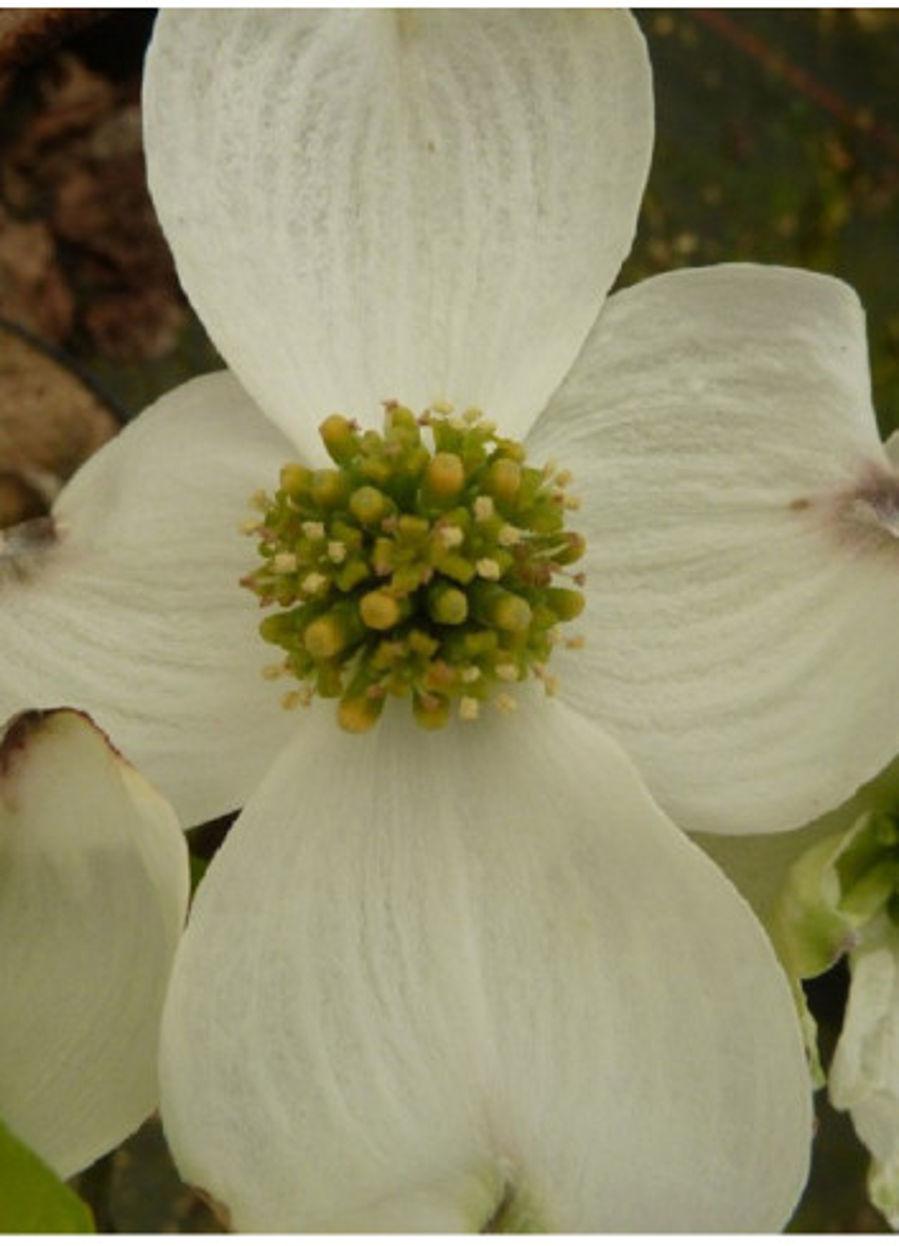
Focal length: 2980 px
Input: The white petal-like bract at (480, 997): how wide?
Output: 2.7 cm.
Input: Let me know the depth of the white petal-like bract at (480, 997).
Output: 12.8 cm.
